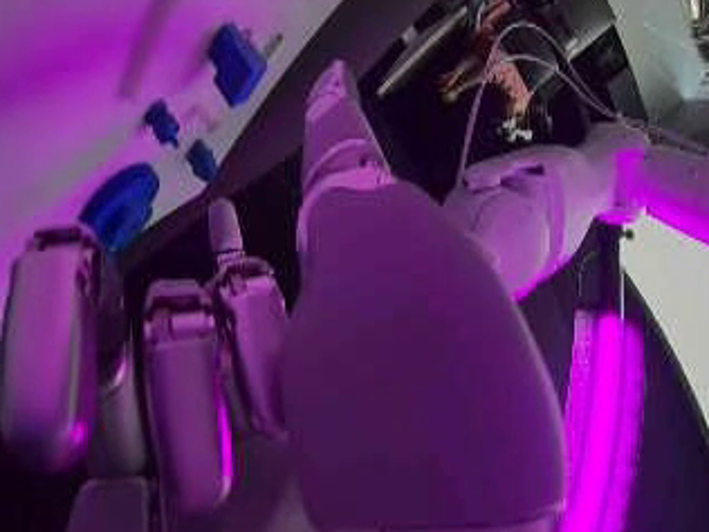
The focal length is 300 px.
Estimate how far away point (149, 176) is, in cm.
18.0
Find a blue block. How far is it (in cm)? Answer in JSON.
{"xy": [241, 66], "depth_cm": 12.6}
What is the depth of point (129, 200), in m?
0.17
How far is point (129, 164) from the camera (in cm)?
16.5
